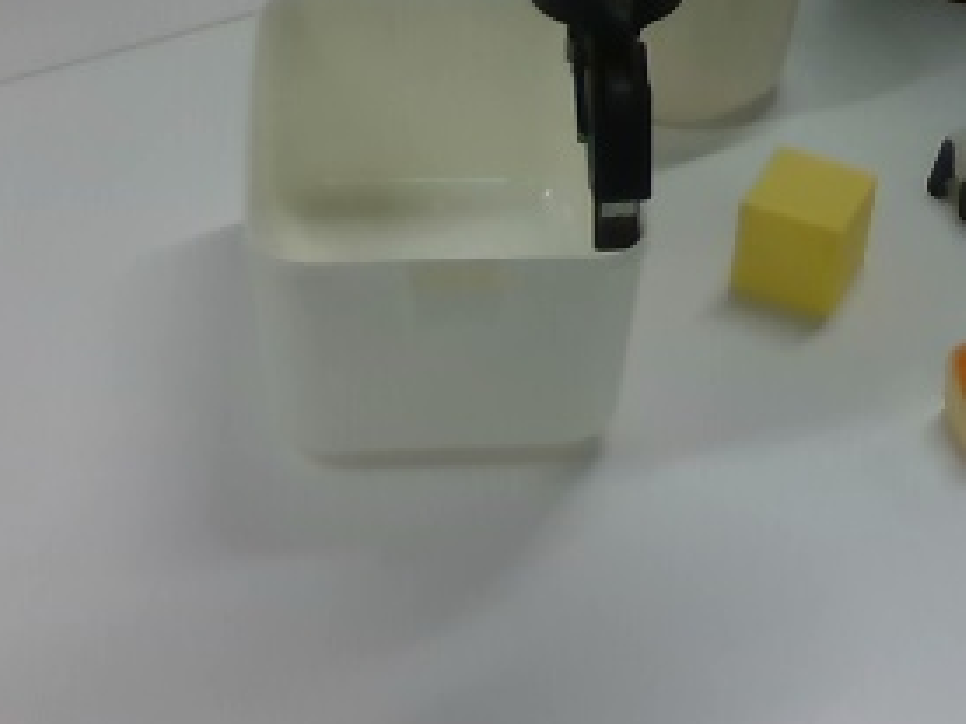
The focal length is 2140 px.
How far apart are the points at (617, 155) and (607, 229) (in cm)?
5.5
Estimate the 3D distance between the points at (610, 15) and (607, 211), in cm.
9.7
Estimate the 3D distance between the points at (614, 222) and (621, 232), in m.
0.007
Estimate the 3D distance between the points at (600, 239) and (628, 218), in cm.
2.2
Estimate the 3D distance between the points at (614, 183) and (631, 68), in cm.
5.3
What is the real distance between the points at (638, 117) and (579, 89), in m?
0.049
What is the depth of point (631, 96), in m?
0.943
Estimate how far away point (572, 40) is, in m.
1.012
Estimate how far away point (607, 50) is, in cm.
96.2
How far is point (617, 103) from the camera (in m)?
0.942
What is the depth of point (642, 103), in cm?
94.3
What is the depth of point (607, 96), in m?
0.942
